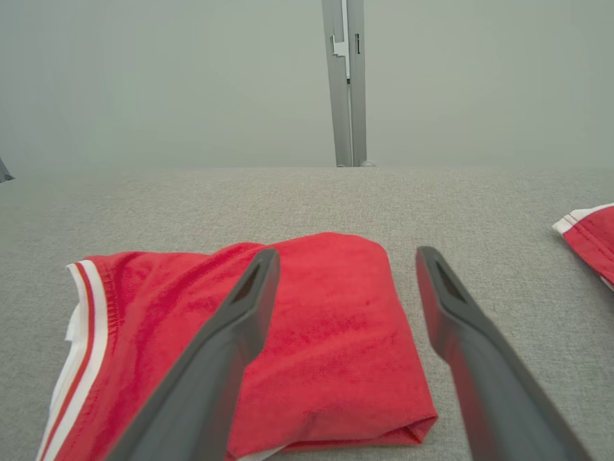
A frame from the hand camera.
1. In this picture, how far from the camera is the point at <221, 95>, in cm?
70.7 cm from the camera.
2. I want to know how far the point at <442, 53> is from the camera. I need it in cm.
56.0 cm or so.
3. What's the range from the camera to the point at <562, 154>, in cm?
Looks like 58.5 cm.
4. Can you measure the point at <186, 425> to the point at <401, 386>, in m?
Roughly 0.129 m in a straight line.
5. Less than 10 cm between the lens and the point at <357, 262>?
no
